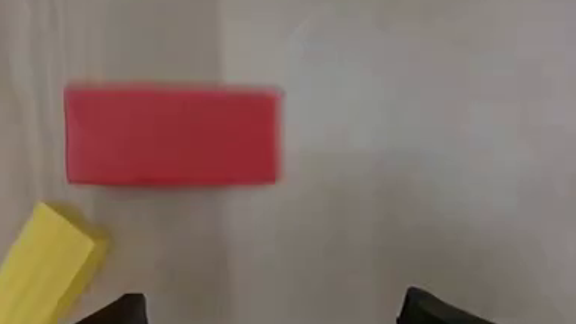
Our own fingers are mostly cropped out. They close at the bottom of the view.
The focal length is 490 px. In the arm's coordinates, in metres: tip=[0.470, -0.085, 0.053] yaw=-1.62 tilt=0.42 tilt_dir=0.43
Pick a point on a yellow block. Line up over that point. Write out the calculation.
Yellow block: pixel (53, 258)
Where the gripper would land: (296, 288)
Offset right in the image ≈ -0.077 m
Offset up in the image ≈ 0.009 m
Image right, in the arm's axes = (cos(yaw), sin(yaw)) = (cos(-1.62), sin(-1.62)) = (-0.049, -0.999)
Image up, in the arm's axes = (-sin(yaw), cos(yaw)) = (0.999, -0.049)
Move = offset right × image right + offset up × image up = -0.077 × (-0.049, -0.999) + 0.009 × (0.999, -0.049) = (0.013, 0.076) m
Target = tip + move = (0.470, -0.085) + (0.013, 0.076) = (0.483, -0.009) m
Length of the move = √(0.013² + 0.076²) = 0.077 m
Already lined up (within 0.02 m)? 0.077 ≥ 0.02, so no
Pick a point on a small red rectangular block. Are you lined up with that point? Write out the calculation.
Small red rectangular block: pixel (154, 135)
Where the gripper would land: (296, 288)
Offset right in the image ≈ -0.040 m
Offset up in the image ≈ 0.047 m
Image right, in the arm's axes = (cos(yaw), sin(yaw)) = (cos(-1.62), sin(-1.62)) = (-0.049, -0.999)
Image up, in the arm's axes = (-sin(yaw), cos(yaw)) = (0.999, -0.049)
Move = offset right × image right + offset up × image up = -0.040 × (-0.049, -0.999) + 0.047 × (0.999, -0.049) = (0.049, 0.038) m
Target = tip + move = (0.470, -0.085) + (0.049, 0.038) = (0.519, -0.047) m
Length of the move = √(0.049² + 0.038²) = 0.062 m
Lined up (within 0.02 m)? 0.062 ≥ 0.02, so no
